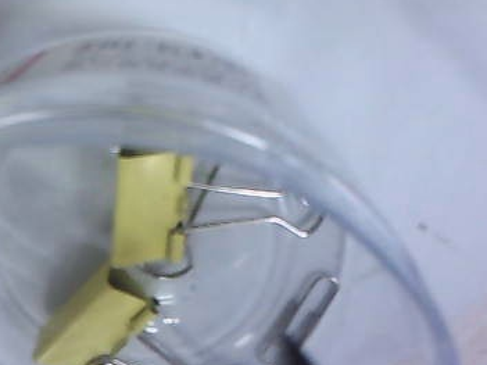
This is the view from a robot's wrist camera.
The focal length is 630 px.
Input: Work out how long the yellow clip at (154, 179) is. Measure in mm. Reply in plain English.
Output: Measured end to end, the yellow clip at (154, 179) is approximately 24 mm.
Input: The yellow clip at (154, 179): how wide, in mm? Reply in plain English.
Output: To fit around the yellow clip at (154, 179), the fingers should spread 15 mm.
